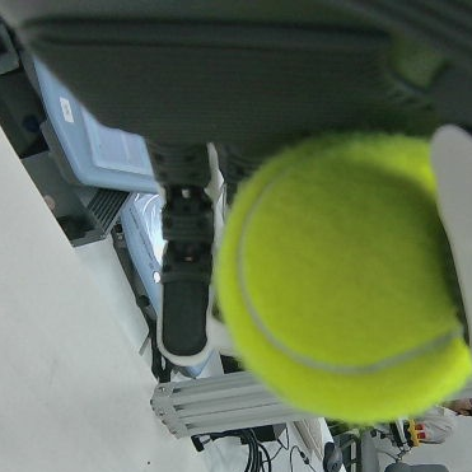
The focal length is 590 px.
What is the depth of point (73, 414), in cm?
52.1
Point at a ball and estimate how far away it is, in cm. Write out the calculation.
Position in the image: (336, 302)
Opposite edges: (306, 142), (363, 422)
Size in pixels = √((363 - 306)² + (422 - 142)²) = 286 px
Actual size ≈ 5.5 cm
Depth = focal length × actual size / size in pixels = 590 × 5.5 / 286 = 11.3 cm
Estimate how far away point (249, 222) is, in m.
0.11
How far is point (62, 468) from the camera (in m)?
0.50
